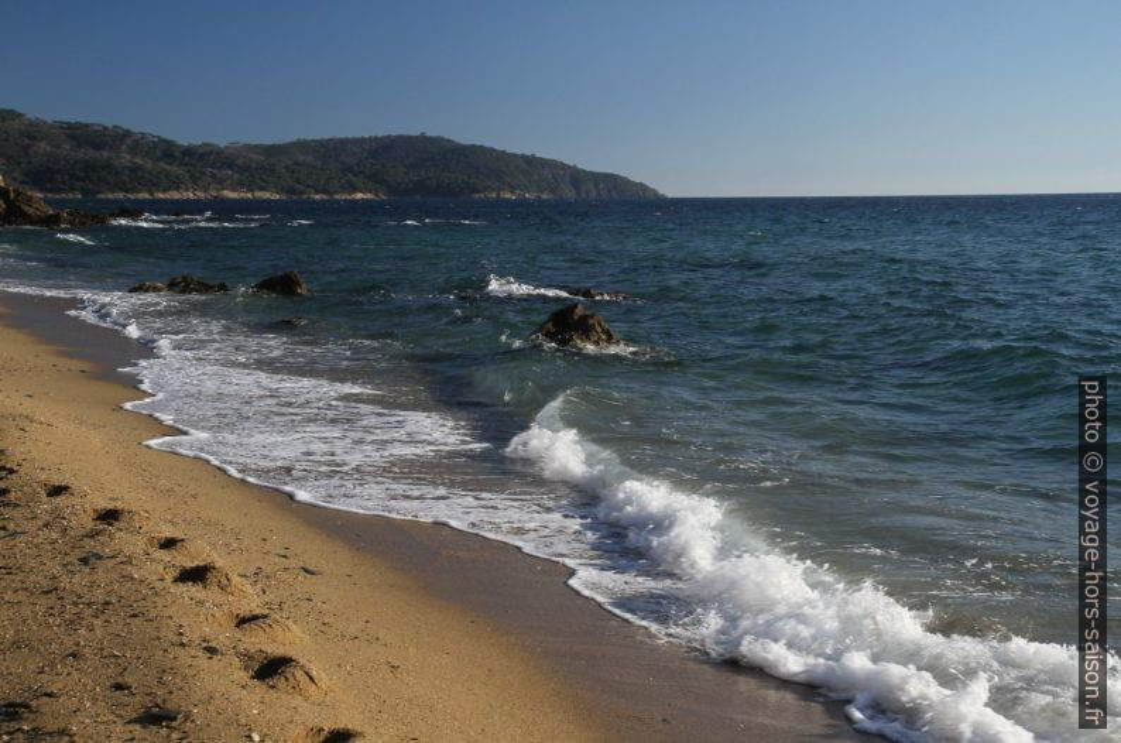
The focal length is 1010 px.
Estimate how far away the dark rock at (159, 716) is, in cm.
415.6
